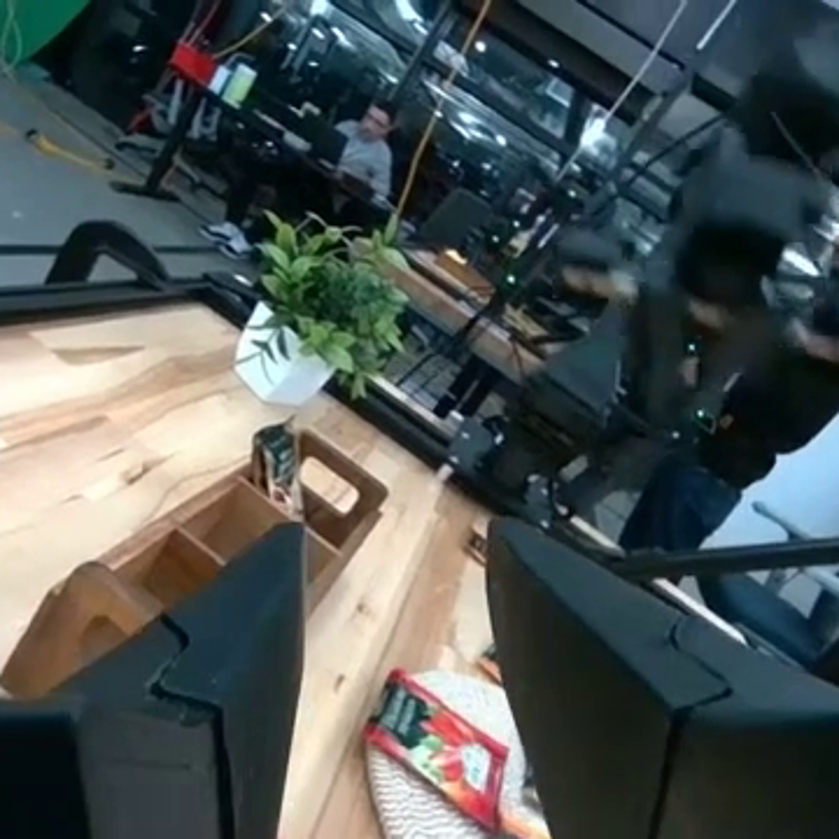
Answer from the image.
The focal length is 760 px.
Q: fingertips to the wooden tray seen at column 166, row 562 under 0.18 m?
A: Nope
